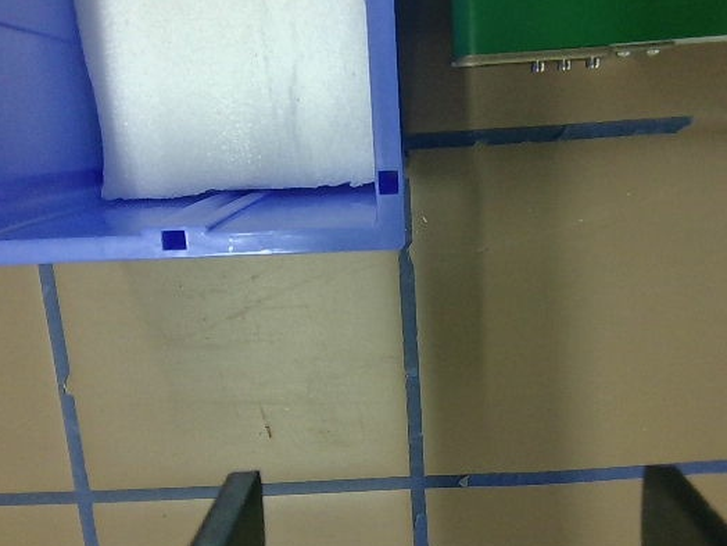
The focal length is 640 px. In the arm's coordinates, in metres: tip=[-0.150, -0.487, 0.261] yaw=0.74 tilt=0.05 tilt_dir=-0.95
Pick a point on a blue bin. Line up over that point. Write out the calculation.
Blue bin: pixel (28, 204)
Going straight down, the gripper lands at: (421, 277)
Offset right in the picture ≈ -0.198 m
Offset up in the picture ≈ 0.062 m
Picture right, in the arm's axes = (cos(yaw), sin(yaw)) = (cos(0.74), sin(0.74)) = (0.738, 0.674)
Picture up, in the arm's axes = (-sin(yaw), cos(yaw)) = (-0.674, 0.738)
Move = offset right × picture right + offset up × picture up = -0.198 × (0.738, 0.674) + 0.062 × (-0.674, 0.738) = (-0.188, -0.088) m
Target = tip + move = (-0.150, -0.487) + (-0.188, -0.088) = (-0.338, -0.575) m
Length of the move = √((-0.188)² + (-0.088)²) = 0.208 m
Already lined up (within 0.02 m)? 0.208 ≥ 0.02, so no
